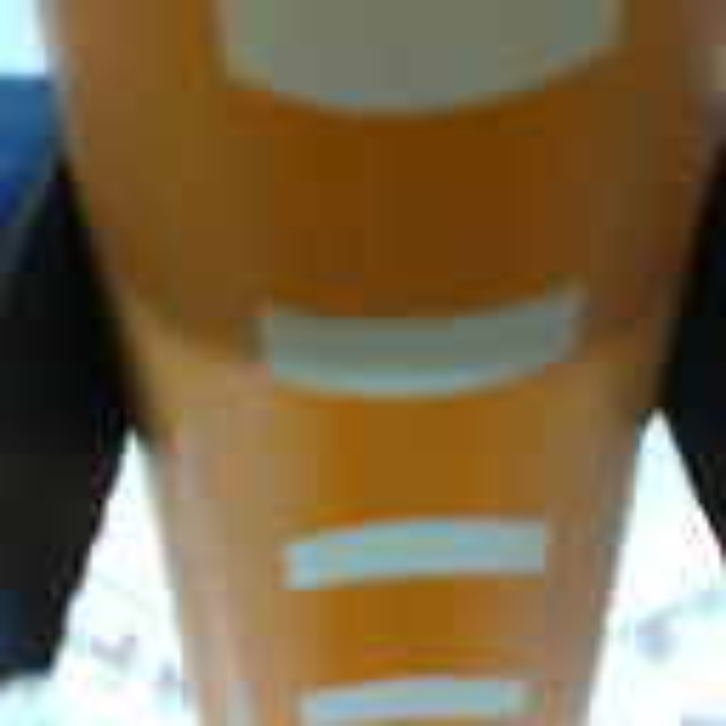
- which farther the point at (110, 575) vs the point at (677, 564): the point at (110, 575)
- camera depth of the point at (104, 632): 18.1 cm
- the point at (615, 689) camera depth: 15.1 cm
- direct distance the point at (615, 689)–the point at (615, 643): 0.9 cm
